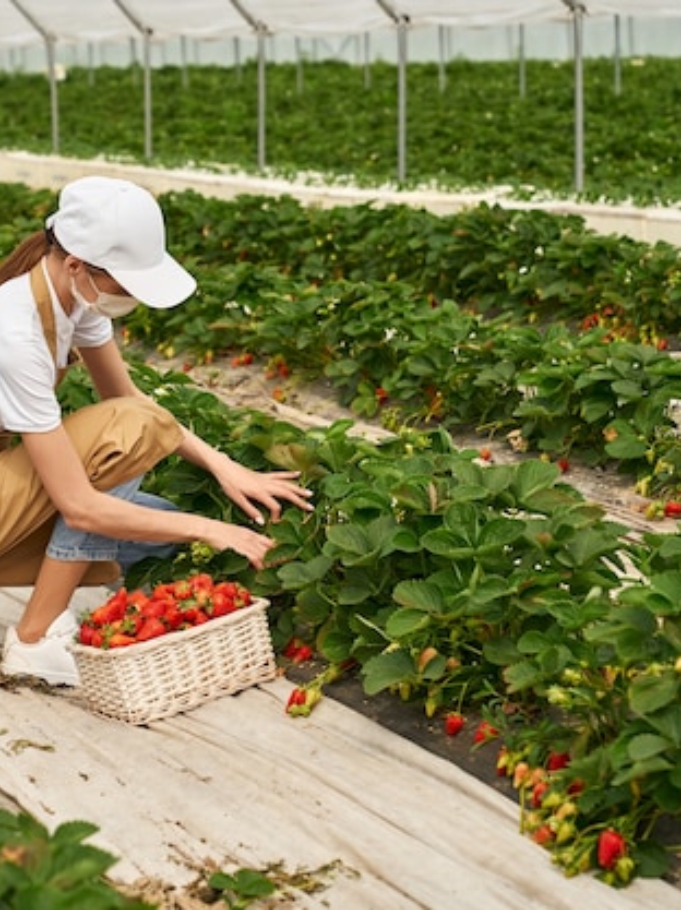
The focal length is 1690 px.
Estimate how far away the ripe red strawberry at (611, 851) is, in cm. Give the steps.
Opposite edges: (608, 828), (608, 870)
Real size ≈ 7.3 cm
Apparent size = 870 − 828 = 42 px
Distance = focal length × real size / apparent size = 1690 × 7.3 / 42 = 293.7 cm
